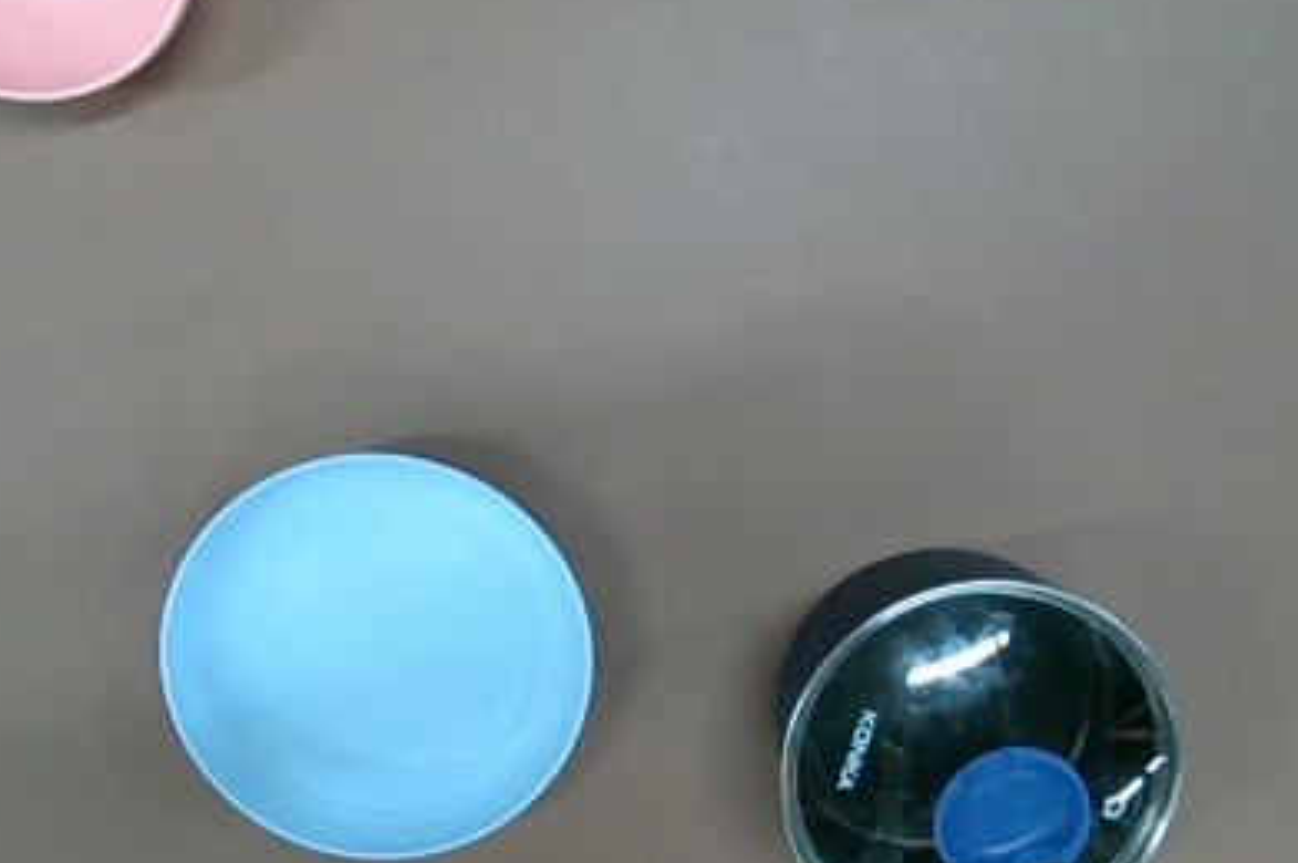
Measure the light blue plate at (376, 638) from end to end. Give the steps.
Physical size ≈ 20.0 cm
Edge pixels: (161, 657), (592, 657)
Size in the image = 592 - 161 = 431 px
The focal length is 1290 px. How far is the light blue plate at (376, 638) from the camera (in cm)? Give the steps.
Depth = focal length * physical size / size in the image = 1290 * 20.0 / 431 = 59.9 cm
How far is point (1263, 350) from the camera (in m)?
0.59
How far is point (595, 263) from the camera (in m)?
0.59
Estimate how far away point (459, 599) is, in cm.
61.3
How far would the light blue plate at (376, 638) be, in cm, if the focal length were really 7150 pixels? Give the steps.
Depth = focal length * physical size / size in the image = 7150 * 20.0 / 431 = 331.8 cm
